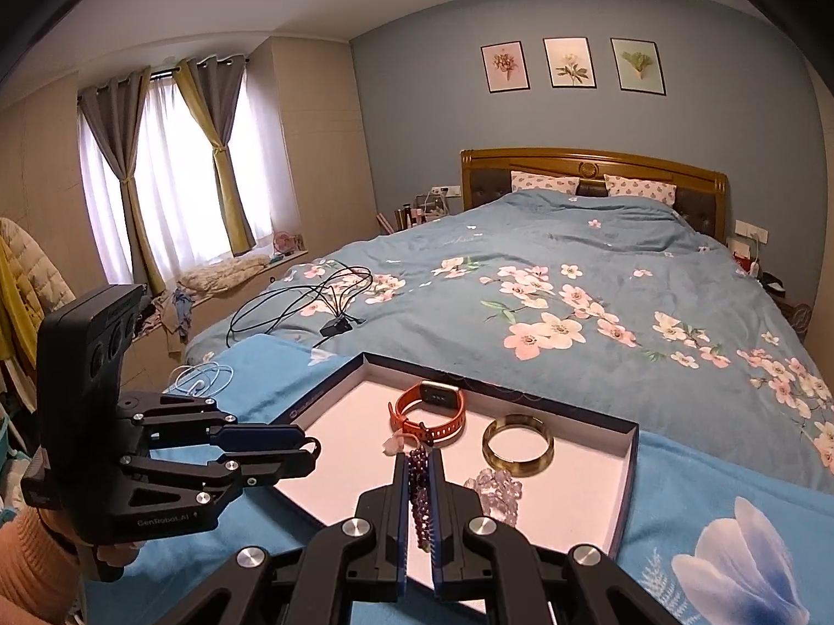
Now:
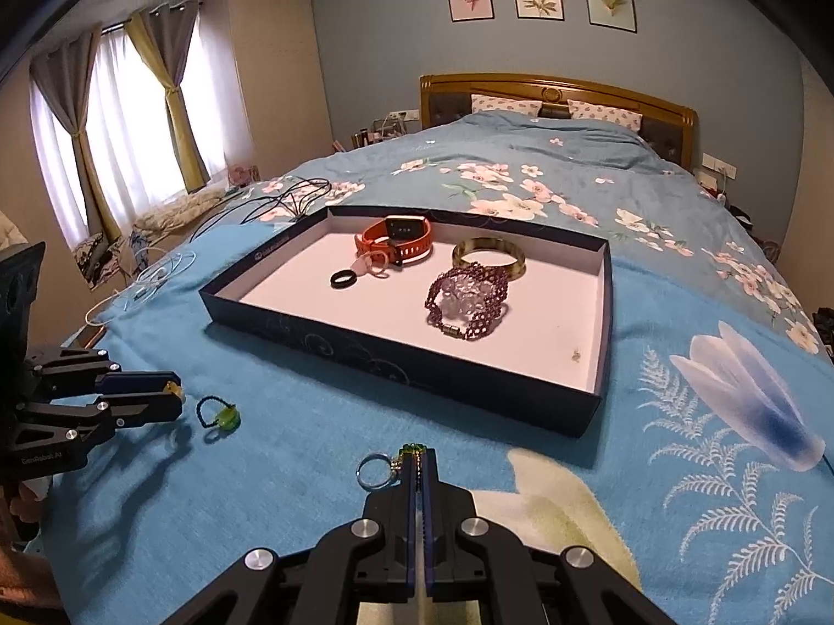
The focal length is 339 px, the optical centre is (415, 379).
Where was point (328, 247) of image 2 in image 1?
[363, 404]
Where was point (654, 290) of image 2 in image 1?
[677, 472]
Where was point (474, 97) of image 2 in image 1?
[513, 174]
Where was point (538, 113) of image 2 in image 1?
[576, 191]
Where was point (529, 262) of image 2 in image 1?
[558, 443]
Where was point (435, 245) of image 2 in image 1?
[468, 417]
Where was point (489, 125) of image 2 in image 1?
[528, 206]
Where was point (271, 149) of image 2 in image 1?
[316, 218]
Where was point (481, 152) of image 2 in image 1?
[521, 250]
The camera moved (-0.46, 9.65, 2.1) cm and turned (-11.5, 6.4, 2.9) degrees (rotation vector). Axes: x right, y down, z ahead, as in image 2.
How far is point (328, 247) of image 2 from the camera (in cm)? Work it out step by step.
Match in image 1: (363, 404)
Lens distortion: too large to triangulate
Depth by eye ~ 32.6 cm
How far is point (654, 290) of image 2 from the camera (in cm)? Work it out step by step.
Match in image 1: (677, 472)
Lens distortion: too large to triangulate
Depth by eye ~ 22.6 cm
